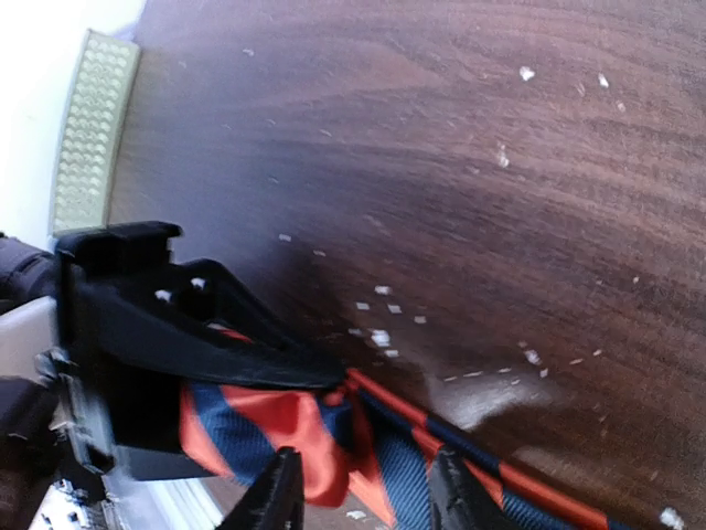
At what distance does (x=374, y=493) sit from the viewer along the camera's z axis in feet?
0.373

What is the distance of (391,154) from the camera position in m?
0.118

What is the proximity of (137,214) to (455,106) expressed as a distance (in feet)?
1.051

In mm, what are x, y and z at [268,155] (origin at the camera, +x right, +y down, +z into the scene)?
(-41, -50, 165)

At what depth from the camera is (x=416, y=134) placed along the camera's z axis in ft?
0.366

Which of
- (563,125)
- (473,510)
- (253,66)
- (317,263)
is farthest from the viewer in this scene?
(253,66)

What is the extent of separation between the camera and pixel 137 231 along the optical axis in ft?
0.424

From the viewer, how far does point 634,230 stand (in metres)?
0.070

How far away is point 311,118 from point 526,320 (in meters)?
0.112

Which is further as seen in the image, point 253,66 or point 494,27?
point 253,66

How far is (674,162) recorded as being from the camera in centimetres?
6.3

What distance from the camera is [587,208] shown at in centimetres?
7.8

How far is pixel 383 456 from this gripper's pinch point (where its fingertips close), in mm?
21

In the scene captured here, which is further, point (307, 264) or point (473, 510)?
point (307, 264)

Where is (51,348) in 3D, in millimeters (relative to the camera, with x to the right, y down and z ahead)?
(-115, 32, 105)

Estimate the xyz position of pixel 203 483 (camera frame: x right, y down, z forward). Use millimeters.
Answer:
(-110, 157, 219)

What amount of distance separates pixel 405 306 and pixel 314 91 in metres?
0.096

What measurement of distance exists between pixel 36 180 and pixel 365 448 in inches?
28.30

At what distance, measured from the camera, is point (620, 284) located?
0.073m

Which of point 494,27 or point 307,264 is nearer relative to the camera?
point 494,27

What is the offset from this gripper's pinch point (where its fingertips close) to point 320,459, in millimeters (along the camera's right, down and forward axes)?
(-13, 4, 9)

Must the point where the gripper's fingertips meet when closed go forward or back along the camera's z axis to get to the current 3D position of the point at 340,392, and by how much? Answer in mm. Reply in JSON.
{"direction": "forward", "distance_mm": 21}

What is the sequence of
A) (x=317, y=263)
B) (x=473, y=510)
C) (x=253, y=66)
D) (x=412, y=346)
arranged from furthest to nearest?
1. (x=253, y=66)
2. (x=317, y=263)
3. (x=412, y=346)
4. (x=473, y=510)

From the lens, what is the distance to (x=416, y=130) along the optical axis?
0.112 m

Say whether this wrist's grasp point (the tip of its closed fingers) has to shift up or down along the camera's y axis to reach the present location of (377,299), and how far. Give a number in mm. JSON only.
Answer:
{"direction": "up", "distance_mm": 43}

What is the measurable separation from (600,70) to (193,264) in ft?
0.497
